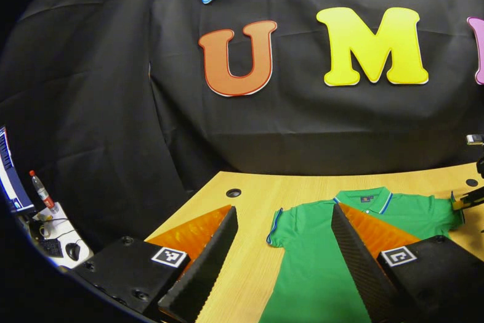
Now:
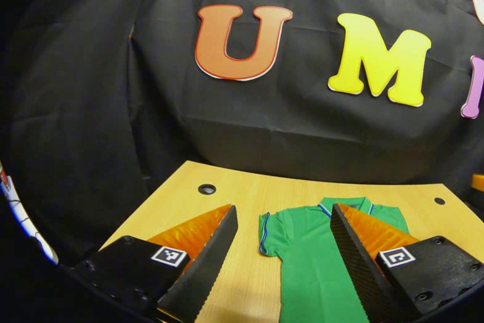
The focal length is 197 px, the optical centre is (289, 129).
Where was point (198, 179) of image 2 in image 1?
[227, 185]
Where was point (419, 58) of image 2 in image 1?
[410, 34]
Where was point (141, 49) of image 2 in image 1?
[161, 83]
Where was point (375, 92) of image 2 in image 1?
[373, 78]
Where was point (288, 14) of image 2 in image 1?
[272, 25]
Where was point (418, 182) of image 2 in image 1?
[448, 164]
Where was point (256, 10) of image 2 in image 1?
[245, 29]
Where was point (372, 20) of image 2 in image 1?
[350, 9]
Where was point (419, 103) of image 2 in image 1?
[424, 79]
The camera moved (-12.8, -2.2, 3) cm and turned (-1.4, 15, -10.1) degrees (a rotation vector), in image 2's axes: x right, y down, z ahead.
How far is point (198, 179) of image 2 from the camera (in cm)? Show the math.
Match in image 1: (227, 185)
Lens distortion: too large to triangulate
Depth ~ 54.2 cm
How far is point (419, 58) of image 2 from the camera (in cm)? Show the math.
Match in image 1: (410, 34)
Lens distortion: too large to triangulate
Depth ~ 50.6 cm
